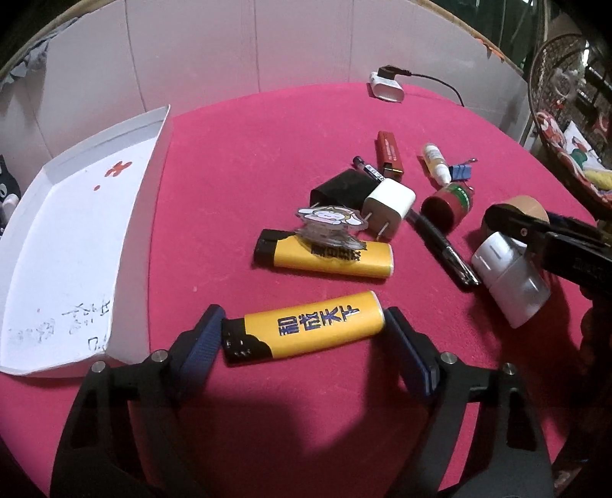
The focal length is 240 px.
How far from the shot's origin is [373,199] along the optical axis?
0.134m

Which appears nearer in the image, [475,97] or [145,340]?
[145,340]

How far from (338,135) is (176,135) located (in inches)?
8.02

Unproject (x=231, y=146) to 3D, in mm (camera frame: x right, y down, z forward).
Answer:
(-72, -106, 216)

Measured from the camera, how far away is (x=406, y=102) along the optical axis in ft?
1.103

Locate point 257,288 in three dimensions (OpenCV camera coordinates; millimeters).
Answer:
(-25, 21, 127)

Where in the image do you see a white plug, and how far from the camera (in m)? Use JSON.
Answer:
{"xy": [388, 207], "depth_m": 0.131}

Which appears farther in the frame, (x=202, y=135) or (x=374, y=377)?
(x=202, y=135)

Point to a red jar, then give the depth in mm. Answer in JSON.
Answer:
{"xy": [450, 202], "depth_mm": 132}

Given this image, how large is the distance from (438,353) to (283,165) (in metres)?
0.179

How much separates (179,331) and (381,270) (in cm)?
11.5

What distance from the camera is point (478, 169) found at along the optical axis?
21.3 centimetres

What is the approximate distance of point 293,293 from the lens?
0.125 meters

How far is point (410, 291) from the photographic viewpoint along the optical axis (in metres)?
0.126

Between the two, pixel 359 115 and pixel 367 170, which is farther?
pixel 359 115

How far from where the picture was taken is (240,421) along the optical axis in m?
0.085

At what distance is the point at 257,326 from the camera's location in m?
0.101

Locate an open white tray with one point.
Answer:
(69, 249)

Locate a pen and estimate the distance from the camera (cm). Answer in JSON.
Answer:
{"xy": [439, 241], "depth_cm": 13.8}

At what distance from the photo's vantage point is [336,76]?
14.55 inches

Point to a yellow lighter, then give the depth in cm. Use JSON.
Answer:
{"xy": [301, 329], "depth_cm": 10.1}

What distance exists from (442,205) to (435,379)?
11.5 centimetres
